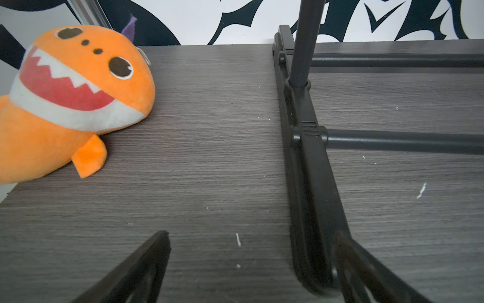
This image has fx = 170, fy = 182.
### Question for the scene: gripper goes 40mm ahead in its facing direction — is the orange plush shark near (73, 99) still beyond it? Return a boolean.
true

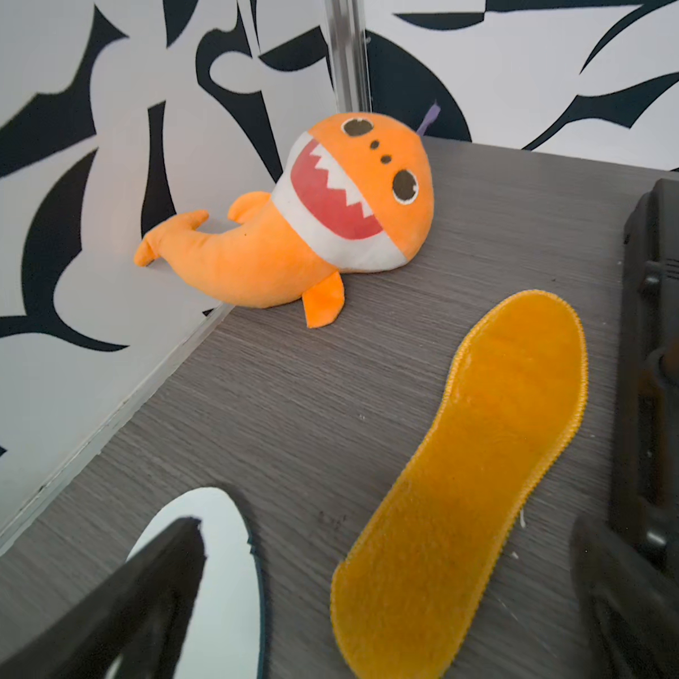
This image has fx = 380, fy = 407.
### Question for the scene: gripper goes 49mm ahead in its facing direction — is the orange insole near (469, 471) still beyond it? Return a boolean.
true

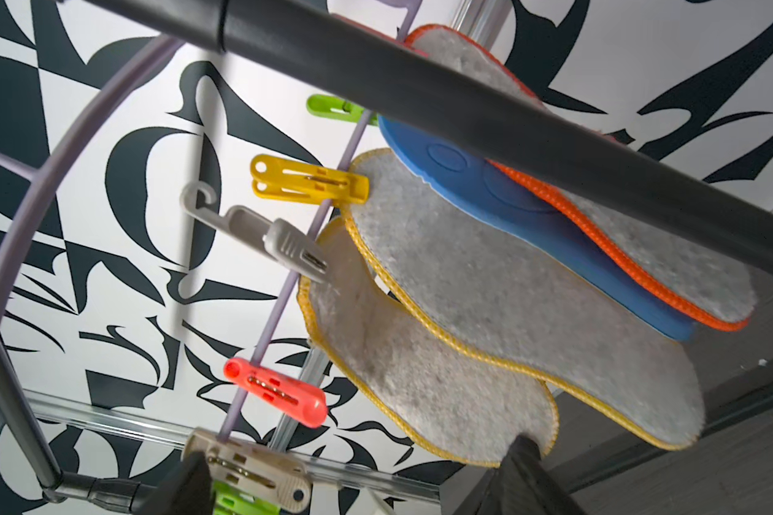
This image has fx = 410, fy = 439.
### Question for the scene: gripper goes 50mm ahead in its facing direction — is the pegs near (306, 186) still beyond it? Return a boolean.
true

